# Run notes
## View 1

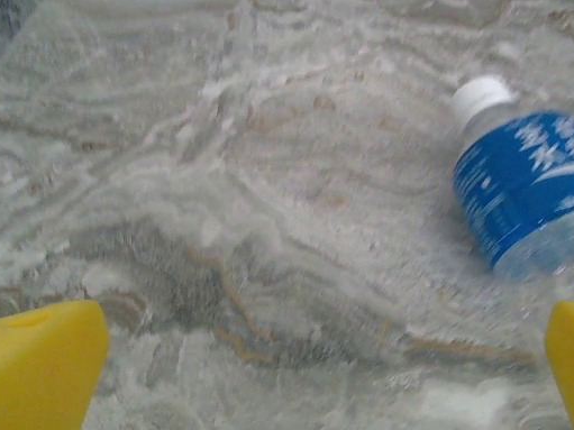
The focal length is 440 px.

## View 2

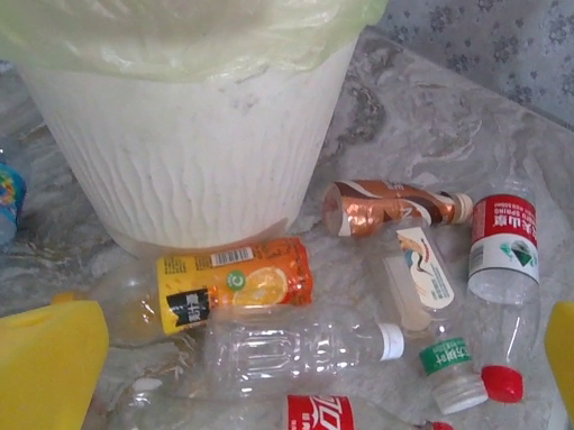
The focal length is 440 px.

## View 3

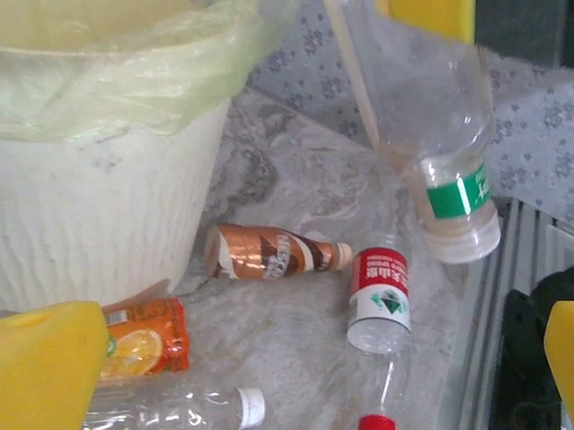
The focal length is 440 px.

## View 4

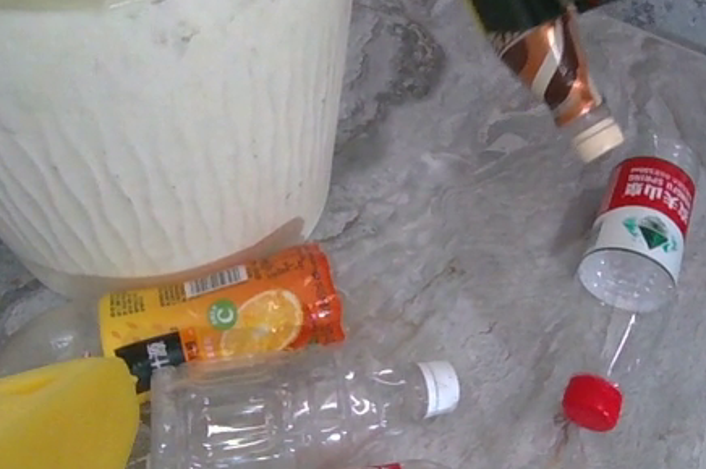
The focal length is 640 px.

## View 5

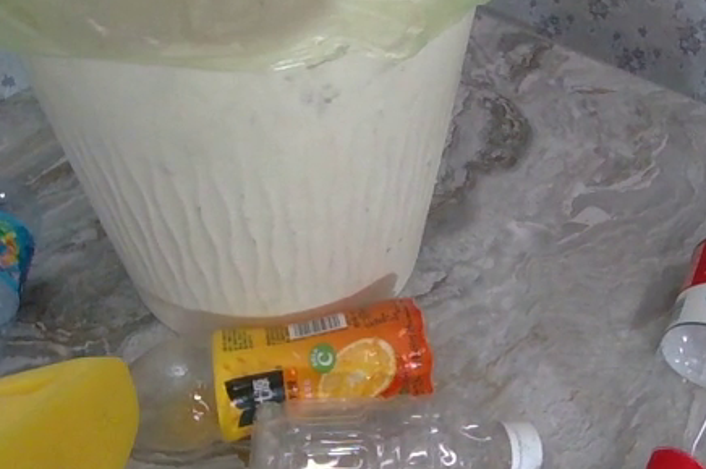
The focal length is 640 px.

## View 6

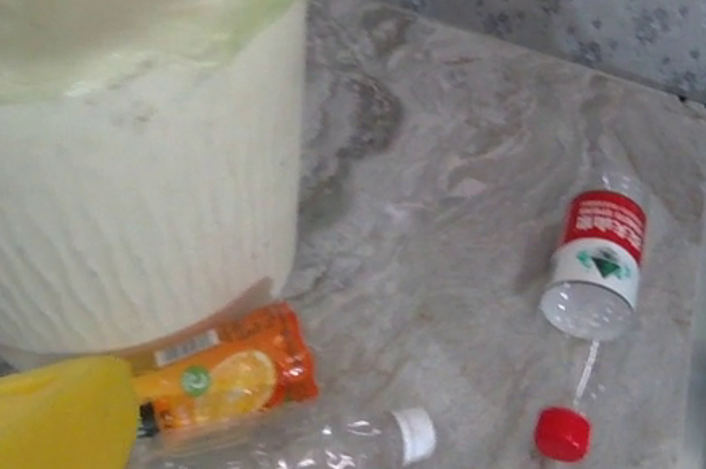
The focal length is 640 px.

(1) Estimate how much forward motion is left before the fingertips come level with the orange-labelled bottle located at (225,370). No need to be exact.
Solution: 19 centimetres
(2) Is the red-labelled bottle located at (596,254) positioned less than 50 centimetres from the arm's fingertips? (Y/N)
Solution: Y
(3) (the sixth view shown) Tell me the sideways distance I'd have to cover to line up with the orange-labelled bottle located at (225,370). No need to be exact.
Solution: left 12 centimetres
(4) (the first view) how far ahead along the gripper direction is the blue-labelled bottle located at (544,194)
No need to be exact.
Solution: 7 centimetres
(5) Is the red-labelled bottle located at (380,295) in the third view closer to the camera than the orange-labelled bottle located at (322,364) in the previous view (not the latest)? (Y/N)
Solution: N
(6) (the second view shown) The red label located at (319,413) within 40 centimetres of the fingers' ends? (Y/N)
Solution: Y
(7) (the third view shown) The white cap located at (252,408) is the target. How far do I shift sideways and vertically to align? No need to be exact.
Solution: left 6 centimetres and down 26 centimetres
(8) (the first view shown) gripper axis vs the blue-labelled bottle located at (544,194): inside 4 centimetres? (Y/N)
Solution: N
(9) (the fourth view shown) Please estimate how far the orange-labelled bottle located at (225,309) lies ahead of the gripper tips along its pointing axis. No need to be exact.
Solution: 20 centimetres
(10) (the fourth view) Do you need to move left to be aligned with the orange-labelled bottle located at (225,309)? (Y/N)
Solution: Y
